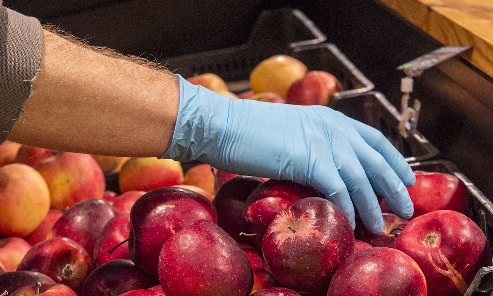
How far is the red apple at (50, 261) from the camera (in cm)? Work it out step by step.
Edges: (30, 249), (91, 272)
True size ≈ 5.7 cm
Size in pixels = √((91 − 30)² + (272 − 249)²) = 65 px
Focal length ≈ 1280 px
Depth = focal length × true size ÷ size in pixels = 1280 × 5.7 ÷ 65 = 112.2 cm
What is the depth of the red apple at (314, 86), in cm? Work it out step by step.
Edges: (289, 87), (342, 88)
True size ≈ 5.9 cm
Size in pixels = √((342 − 289)² + (88 − 87)²) = 53 px
Depth = focal length × true size ÷ size in pixels = 1280 × 5.9 ÷ 53 = 142.5 cm
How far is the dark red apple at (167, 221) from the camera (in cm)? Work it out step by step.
Edges: (134, 264), (208, 199)
True size ≈ 8.3 cm
Size in pixels = √((208 − 134)² + (264 − 199)²) = 98 px
Depth = focal length × true size ÷ size in pixels = 1280 × 8.3 ÷ 98 = 108.4 cm
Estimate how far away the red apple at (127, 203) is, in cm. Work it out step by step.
Edges: (138, 190), (119, 213)
True size ≈ 3.0 cm
Size in pixels = √((138 − 119)² + (213 − 190)²) = 30 px
Depth = focal length × true size ÷ size in pixels = 1280 × 3.0 ÷ 30 = 128.0 cm
